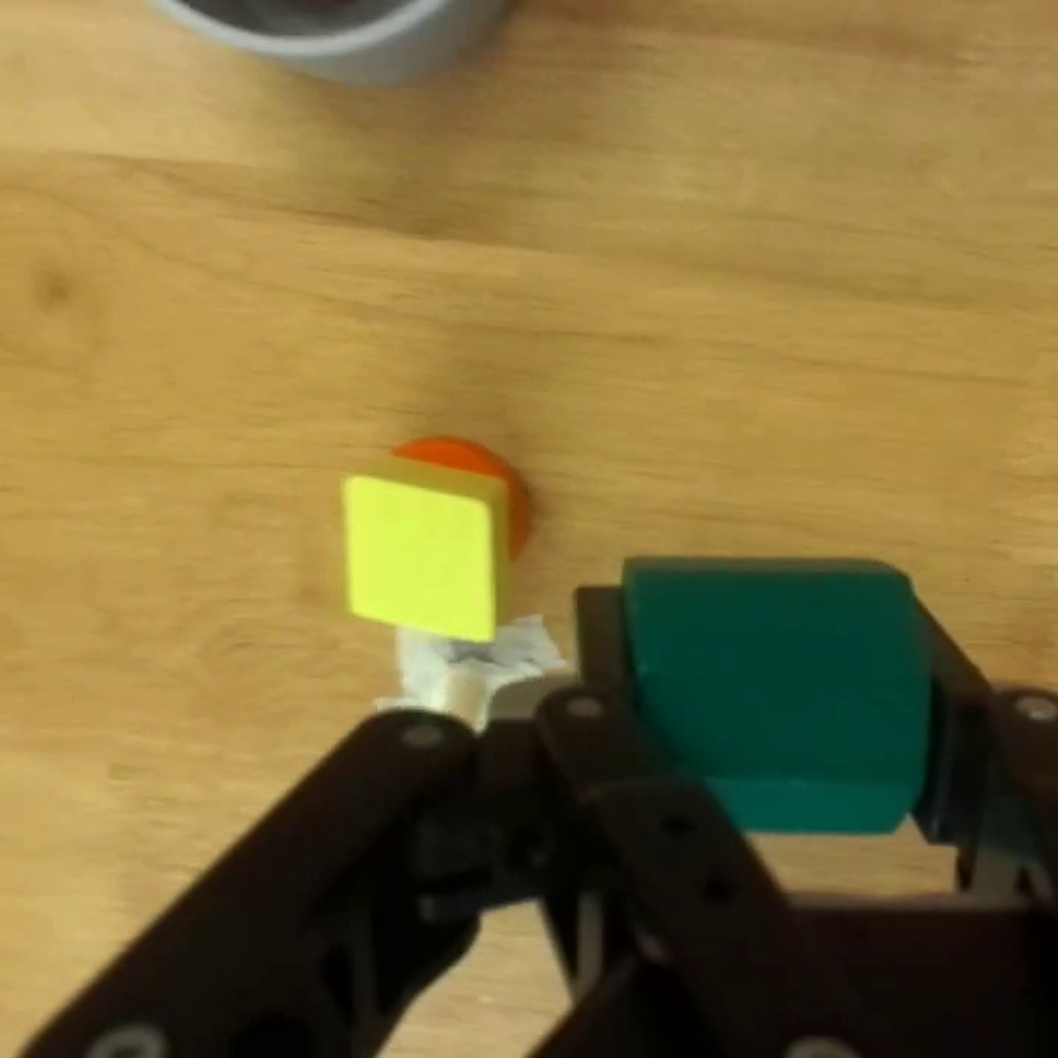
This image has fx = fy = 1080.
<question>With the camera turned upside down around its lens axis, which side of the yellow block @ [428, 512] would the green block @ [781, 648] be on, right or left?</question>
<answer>left</answer>
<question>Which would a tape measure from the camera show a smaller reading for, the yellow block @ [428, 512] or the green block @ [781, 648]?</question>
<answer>the green block</answer>
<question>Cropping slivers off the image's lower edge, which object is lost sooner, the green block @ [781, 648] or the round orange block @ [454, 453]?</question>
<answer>the green block</answer>
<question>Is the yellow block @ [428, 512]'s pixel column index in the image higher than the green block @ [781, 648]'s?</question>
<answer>no</answer>
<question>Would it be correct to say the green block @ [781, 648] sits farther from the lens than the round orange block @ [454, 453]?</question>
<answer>no</answer>
